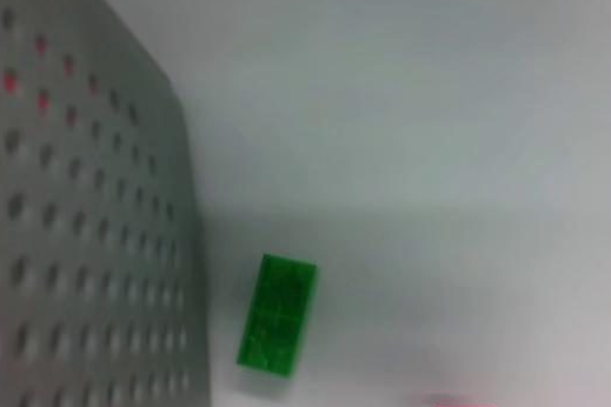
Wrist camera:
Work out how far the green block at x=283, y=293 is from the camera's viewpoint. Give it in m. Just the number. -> 0.201
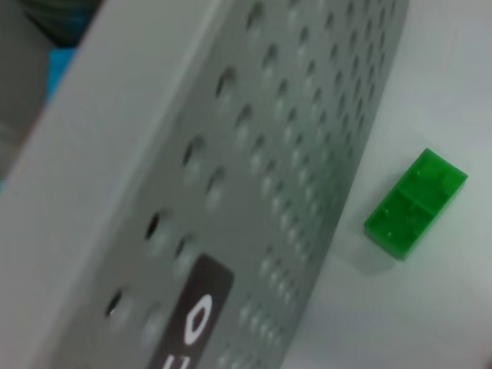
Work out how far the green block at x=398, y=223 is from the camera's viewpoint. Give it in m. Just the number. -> 0.204
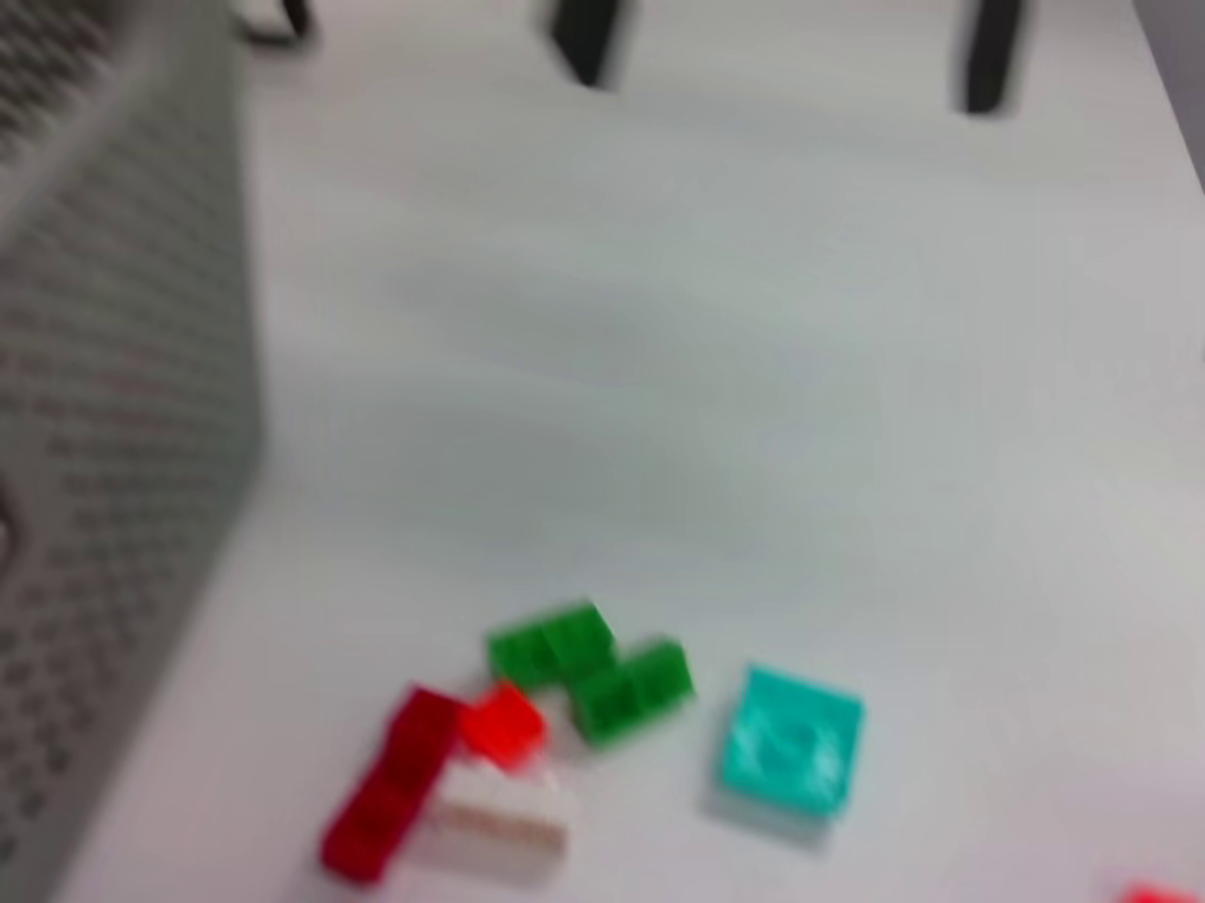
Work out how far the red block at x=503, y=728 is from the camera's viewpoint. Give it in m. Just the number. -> 0.283
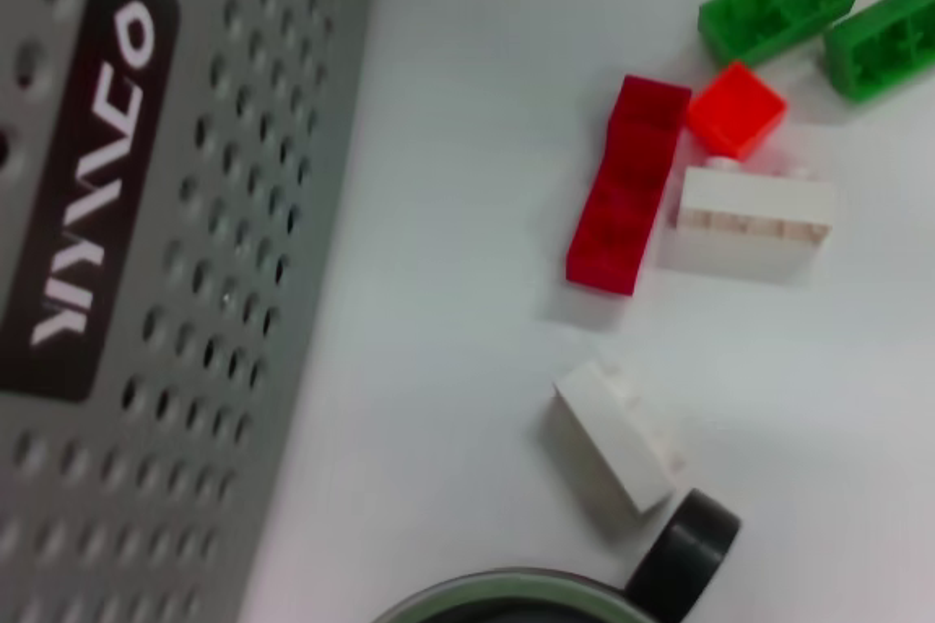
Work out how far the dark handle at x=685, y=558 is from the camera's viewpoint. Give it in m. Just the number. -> 0.177
